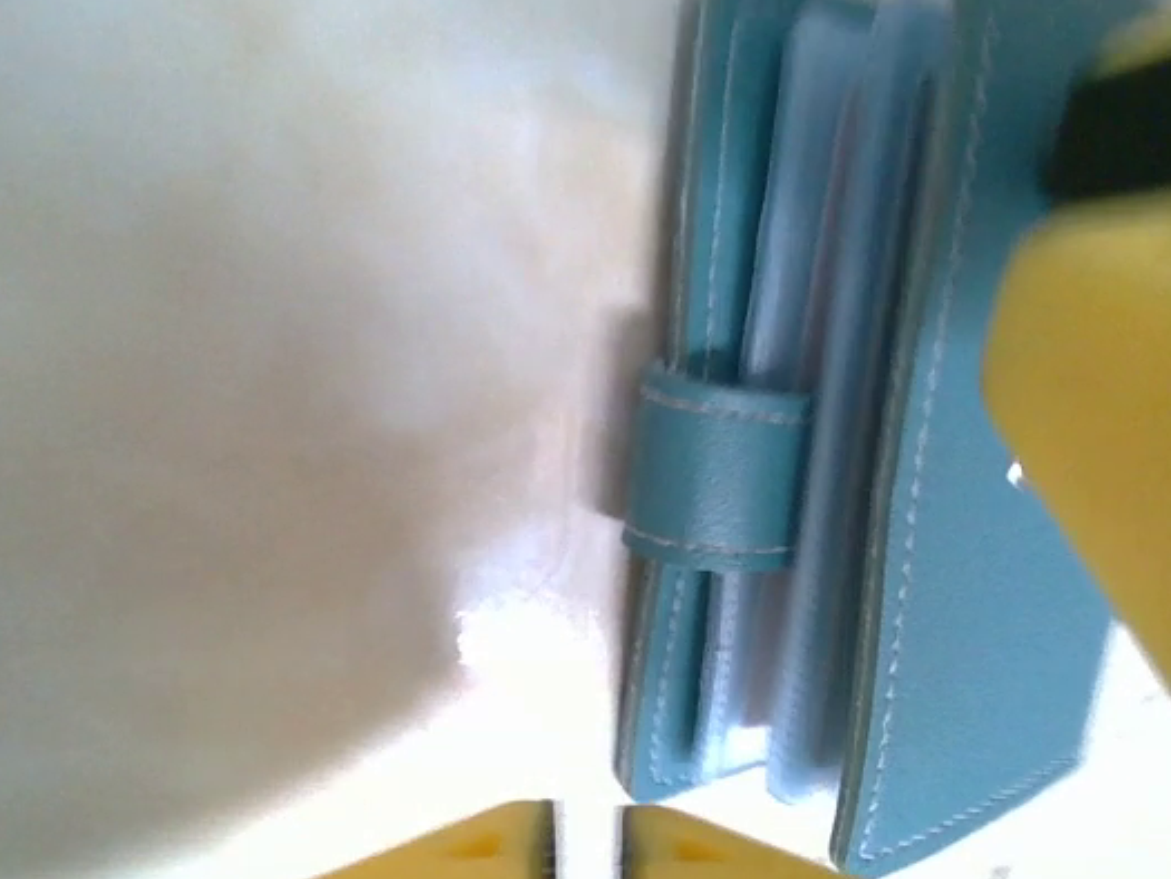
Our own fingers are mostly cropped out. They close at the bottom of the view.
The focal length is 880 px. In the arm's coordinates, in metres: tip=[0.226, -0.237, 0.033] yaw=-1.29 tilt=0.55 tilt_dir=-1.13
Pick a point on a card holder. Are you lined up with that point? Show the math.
Card holder: at (953, 541)
Where the gripper would land: (493, 736)
Gap right in the image: about 0.044 m
Gap up in the image: about 0.028 m
Image right, in the arm's axes = (cos(yaw), sin(yaw)) = (cos(-1.29), sin(-1.29)) = (0.277, -0.961)
Image up, in the arm's axes = (-sin(yaw), cos(yaw)) = (0.961, 0.277)
Move = gap right * image right + gap up * image up = 0.044 * (0.277, -0.961) + 0.028 * (0.961, 0.277) = (0.039, -0.035) m
New position = tip + move = (0.226, -0.237) + (0.039, -0.035) = (0.265, -0.272) m
Length of the move = sqrt(0.039^2 + (-0.035)^2) = 0.052 m
Lined up (within 0.02 m)? 0.052 >= 0.02, so no
